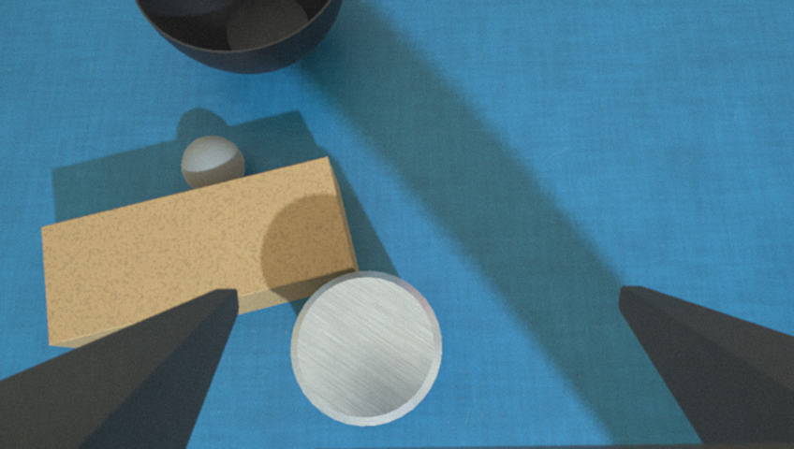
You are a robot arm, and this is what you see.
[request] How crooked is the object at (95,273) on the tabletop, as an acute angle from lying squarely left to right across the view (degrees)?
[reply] 14°.
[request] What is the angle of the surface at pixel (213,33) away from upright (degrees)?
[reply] 45°.
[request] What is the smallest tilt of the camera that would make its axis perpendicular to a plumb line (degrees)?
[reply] 74°.
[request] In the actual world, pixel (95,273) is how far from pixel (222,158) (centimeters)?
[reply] 10.6cm.
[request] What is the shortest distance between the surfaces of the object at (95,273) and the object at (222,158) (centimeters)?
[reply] 0.7cm.
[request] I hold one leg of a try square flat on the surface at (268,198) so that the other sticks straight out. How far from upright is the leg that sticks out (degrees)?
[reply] 0°.
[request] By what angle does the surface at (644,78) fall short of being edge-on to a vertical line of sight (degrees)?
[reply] 90°.
